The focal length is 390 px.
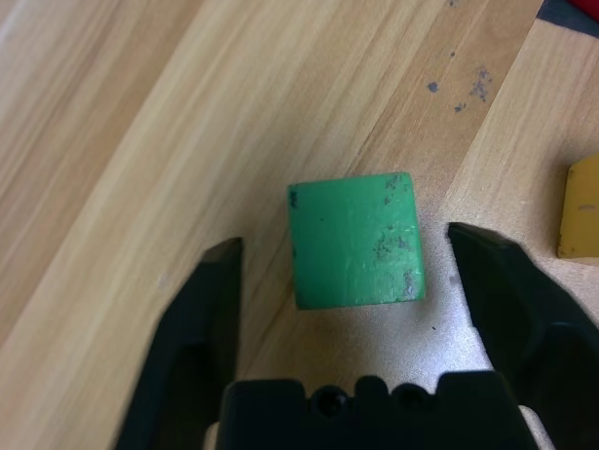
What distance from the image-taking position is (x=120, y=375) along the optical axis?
0.15 metres

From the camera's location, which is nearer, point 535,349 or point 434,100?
point 535,349

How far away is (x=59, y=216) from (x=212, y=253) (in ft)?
0.34

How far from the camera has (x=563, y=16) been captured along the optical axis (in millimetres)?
163

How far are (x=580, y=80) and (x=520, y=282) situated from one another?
4.77 inches

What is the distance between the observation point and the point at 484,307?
0.10 meters

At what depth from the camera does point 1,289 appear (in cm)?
16.5

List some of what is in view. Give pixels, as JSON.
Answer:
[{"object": "green block", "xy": [355, 241]}]

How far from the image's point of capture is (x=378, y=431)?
0.185 feet

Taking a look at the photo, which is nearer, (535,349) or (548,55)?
(535,349)

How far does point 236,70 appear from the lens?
0.17m

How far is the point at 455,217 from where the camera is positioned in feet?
0.50

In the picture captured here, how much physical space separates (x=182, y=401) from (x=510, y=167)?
0.480 feet

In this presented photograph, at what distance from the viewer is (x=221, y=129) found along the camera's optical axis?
0.553 feet

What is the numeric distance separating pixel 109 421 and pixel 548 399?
0.500ft

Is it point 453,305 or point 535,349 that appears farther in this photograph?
point 453,305

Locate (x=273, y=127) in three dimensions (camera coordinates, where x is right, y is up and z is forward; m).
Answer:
(-0.011, 0.042, 0.167)

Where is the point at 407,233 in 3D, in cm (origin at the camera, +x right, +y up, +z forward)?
(3.3, -0.3, 11.6)
